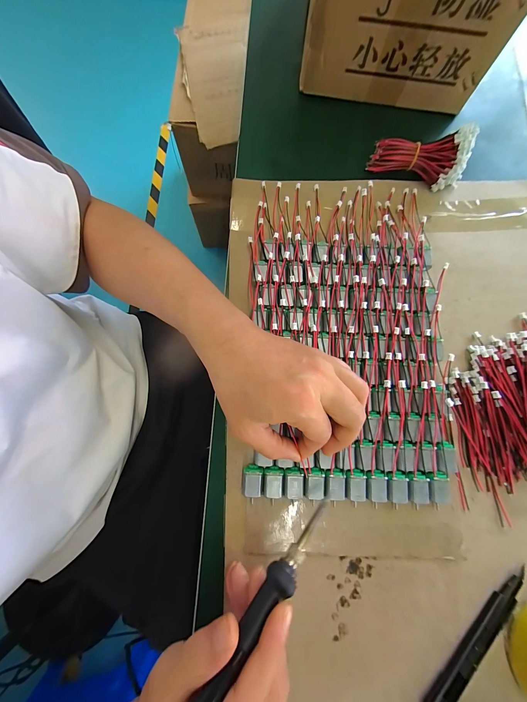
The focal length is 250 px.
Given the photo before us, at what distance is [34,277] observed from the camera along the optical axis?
0.229 m

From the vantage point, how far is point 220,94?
64.0 centimetres

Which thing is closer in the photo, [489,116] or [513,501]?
[513,501]

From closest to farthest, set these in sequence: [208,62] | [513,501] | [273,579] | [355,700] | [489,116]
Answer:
[273,579] → [355,700] → [513,501] → [489,116] → [208,62]

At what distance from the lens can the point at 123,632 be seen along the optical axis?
78.7 centimetres

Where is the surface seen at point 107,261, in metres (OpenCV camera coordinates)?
(-0.159, -0.091, 0.254)

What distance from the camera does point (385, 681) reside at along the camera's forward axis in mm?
213

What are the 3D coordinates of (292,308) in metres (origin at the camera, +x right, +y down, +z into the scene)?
(0.031, -0.045, 0.269)

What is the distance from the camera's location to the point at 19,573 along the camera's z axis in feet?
0.661

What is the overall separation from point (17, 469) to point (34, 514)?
0.143 ft

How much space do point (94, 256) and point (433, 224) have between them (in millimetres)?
392

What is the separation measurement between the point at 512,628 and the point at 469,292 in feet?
1.056

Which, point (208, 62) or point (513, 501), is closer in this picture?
point (513, 501)

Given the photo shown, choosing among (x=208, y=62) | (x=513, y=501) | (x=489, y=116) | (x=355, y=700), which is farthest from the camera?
(x=208, y=62)

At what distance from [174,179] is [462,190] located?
1452 millimetres

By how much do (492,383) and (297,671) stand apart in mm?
324

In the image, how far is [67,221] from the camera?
23.3 cm

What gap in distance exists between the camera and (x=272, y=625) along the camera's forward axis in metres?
0.156

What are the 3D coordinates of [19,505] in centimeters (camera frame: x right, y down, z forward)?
(-21.3, 13.5, 21.8)

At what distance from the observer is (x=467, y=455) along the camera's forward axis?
0.828 feet

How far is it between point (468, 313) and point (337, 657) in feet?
1.180

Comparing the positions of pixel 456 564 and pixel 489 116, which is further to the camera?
pixel 489 116

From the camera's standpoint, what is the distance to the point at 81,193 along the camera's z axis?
0.850 ft
